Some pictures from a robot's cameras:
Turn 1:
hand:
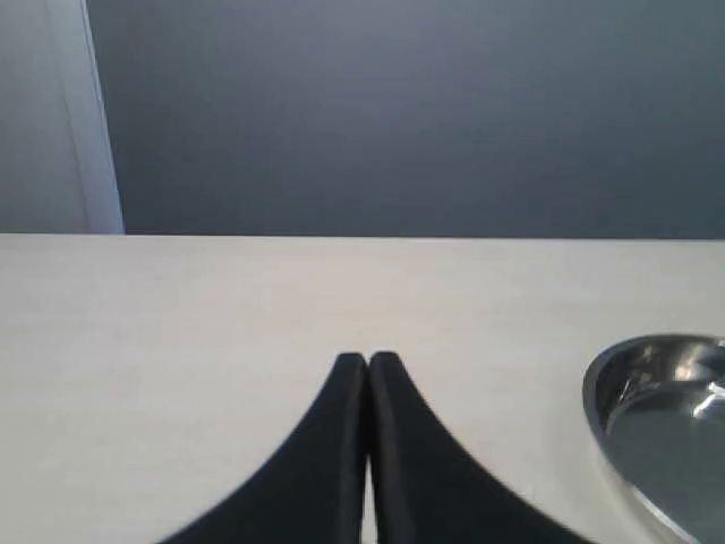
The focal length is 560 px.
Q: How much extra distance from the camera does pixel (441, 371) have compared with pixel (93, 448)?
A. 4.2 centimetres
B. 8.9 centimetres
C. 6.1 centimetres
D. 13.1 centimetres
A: B
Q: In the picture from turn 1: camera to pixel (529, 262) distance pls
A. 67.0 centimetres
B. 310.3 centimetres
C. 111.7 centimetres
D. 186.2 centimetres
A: A
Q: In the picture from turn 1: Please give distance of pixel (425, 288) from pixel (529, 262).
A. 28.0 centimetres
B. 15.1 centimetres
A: B
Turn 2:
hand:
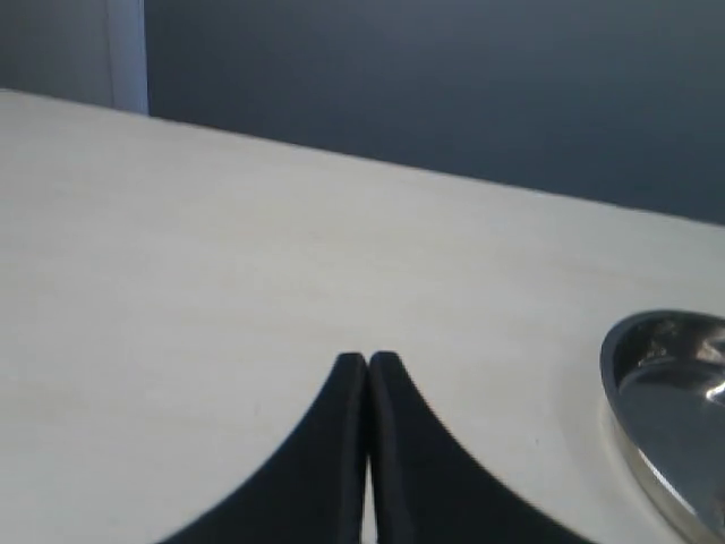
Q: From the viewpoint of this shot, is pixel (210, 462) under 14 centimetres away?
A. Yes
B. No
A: B
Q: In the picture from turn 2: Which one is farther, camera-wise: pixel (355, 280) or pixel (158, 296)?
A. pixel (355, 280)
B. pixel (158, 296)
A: A
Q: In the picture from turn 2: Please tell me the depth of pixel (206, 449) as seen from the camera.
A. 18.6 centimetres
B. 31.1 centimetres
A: B
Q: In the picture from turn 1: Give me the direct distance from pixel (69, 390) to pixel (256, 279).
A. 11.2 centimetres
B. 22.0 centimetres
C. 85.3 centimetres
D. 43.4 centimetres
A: B
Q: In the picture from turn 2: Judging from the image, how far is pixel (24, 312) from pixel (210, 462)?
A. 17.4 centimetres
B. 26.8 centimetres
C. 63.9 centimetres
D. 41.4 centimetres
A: A
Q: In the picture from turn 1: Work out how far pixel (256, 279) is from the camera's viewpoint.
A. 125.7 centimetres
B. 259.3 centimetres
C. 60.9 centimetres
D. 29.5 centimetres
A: C
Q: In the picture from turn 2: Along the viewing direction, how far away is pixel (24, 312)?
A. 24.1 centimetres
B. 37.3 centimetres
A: B
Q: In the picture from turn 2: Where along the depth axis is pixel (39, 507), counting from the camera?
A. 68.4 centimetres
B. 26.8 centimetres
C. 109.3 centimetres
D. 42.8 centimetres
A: B
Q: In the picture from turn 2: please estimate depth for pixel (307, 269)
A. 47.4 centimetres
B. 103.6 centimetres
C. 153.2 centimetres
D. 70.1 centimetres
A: A
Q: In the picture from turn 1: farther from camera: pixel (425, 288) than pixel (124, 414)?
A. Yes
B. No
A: A
